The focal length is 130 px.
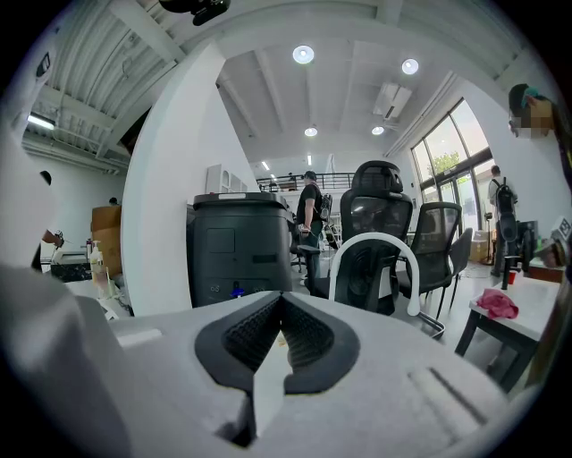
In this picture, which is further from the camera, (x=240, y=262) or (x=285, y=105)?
(x=285, y=105)

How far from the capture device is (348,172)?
5.929m

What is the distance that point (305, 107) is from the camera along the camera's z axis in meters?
4.376

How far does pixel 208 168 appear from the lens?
1896 millimetres

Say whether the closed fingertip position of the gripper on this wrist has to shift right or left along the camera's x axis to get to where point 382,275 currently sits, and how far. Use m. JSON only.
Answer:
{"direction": "right", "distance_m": 0.496}

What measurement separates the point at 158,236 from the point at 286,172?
677.4 centimetres

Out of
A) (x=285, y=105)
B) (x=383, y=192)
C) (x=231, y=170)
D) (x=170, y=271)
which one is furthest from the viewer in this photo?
(x=285, y=105)

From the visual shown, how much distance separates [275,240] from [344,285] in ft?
1.369

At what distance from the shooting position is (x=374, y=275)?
1.913ft

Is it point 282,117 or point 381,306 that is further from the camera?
point 282,117

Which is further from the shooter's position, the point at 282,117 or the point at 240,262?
the point at 282,117

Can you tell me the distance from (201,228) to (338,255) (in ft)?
2.143

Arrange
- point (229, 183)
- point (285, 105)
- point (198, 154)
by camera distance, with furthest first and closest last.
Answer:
point (285, 105), point (229, 183), point (198, 154)

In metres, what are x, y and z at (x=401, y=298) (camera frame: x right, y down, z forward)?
(0.773, 0.483, 0.662)

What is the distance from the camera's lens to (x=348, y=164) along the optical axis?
5853mm

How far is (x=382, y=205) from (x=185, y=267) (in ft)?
3.250

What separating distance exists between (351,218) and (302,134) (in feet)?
21.651

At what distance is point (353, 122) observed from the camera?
466.7 cm

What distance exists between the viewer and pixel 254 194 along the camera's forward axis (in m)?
0.614

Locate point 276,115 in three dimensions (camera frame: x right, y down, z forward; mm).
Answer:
(-327, -4611, 4808)

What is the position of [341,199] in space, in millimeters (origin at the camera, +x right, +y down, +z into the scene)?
(248, -113, 555)

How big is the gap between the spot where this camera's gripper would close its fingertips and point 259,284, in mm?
596

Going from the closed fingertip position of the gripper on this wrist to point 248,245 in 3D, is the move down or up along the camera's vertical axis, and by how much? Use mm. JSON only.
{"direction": "down", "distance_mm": 47}

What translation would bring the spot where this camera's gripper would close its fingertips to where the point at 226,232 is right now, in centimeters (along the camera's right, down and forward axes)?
(-28.0, -1.8, 53.5)

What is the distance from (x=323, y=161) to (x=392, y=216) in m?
6.551

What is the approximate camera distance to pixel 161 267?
0.433 meters

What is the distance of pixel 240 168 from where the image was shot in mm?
2960
